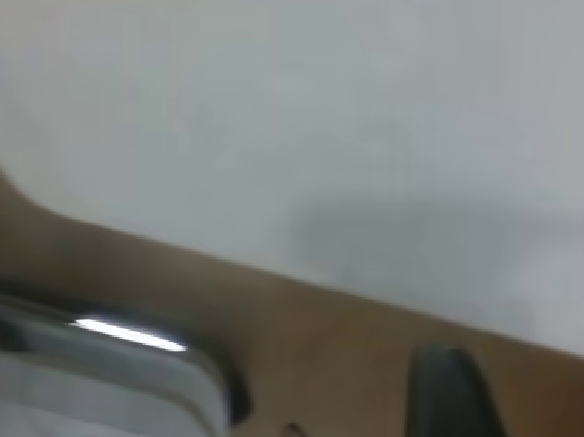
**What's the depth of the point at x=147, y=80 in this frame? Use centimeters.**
Around 41.1 cm.

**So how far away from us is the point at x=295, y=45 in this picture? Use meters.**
Maybe 0.413 m.

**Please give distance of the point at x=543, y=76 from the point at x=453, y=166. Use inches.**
I get 2.2 in.

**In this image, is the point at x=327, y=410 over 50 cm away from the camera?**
Yep.

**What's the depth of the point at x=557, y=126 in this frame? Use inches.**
It's roughly 16.4 in from the lens.

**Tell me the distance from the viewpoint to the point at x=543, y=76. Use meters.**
Approximately 0.417 m.

